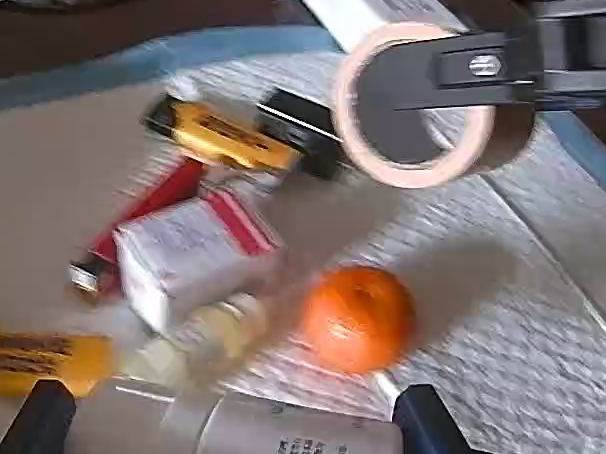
- Would turning the camera left reduce the error in centring the tape roll?
- No
- Measured horizontally, which side edge of the photo is a shorter distance from the small box at pixel (191,252): left or right?
- Left
- Suppose the image is rotated 180 degrees. Which of the mandarin at pixel (358,319) or the tape roll would end up nearer the bottom edge?
- The tape roll
- Which of the image's two halves, right or left, should you print if you want the tape roll out of the print?
- Left
